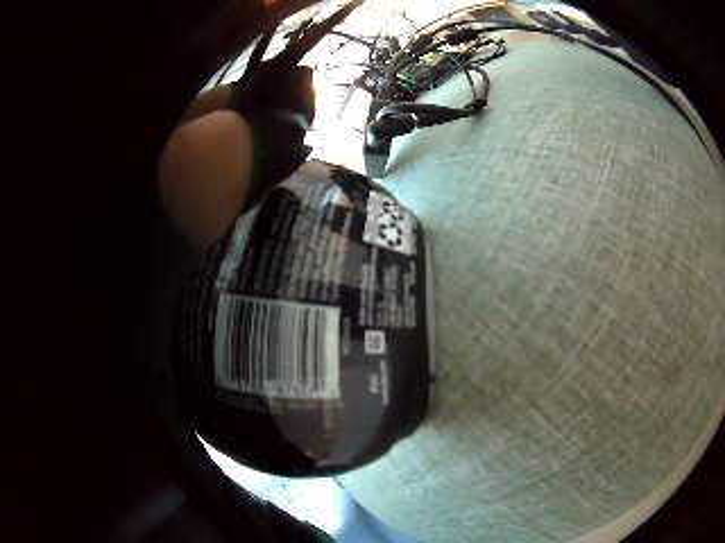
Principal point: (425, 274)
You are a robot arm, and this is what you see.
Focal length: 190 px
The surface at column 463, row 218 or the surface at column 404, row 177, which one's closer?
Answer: surface at column 463, row 218
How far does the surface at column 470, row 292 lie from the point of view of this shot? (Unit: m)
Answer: 0.069
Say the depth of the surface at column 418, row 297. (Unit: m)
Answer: 0.074
